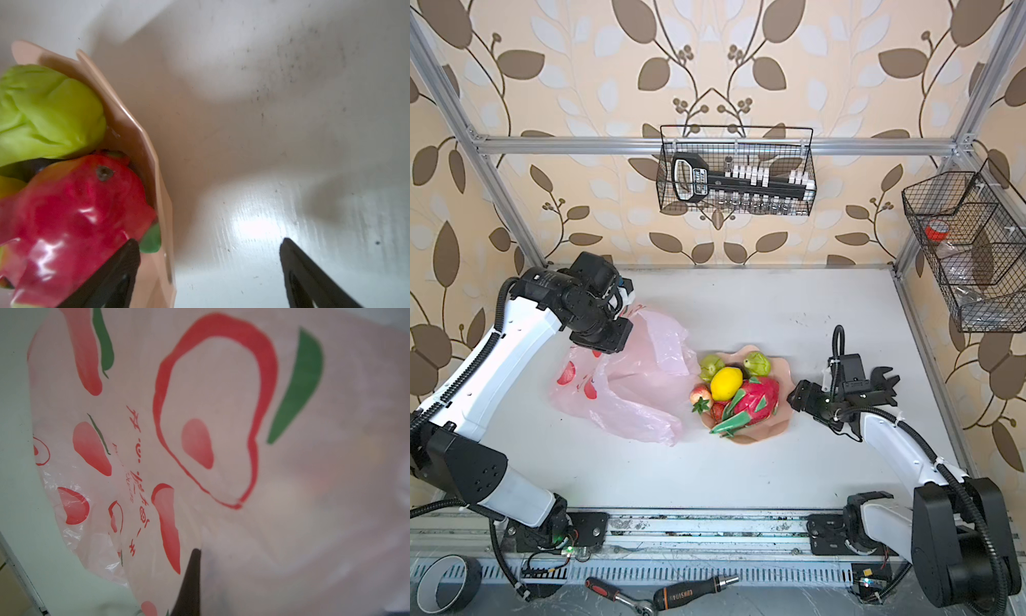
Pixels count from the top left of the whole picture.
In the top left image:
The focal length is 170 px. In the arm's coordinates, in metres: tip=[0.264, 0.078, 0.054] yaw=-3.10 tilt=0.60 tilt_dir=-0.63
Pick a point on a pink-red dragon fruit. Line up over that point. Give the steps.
Pink-red dragon fruit: pixel (63, 213)
Where the gripper would land: (232, 215)
Error right in the image ≈ -0.071 m
Error up in the image ≈ 0.017 m
Image right, in the arm's axes = (cos(yaw), sin(yaw)) = (cos(-3.10), sin(-3.10)) = (-0.999, -0.042)
Image up, in the arm's axes = (-sin(yaw), cos(yaw)) = (0.042, -0.999)
Move = error right * image right + error up * image up = -0.071 * (-0.999, -0.042) + 0.017 * (0.042, -0.999) = (0.072, -0.014) m
Goal = tip + move = (0.264, 0.078) + (0.072, -0.014) = (0.336, 0.064) m
Length of the move = sqrt(0.072^2 + (-0.014)^2) = 0.073 m
Lined up already (within 0.02 m)? 0.073 >= 0.02, so no
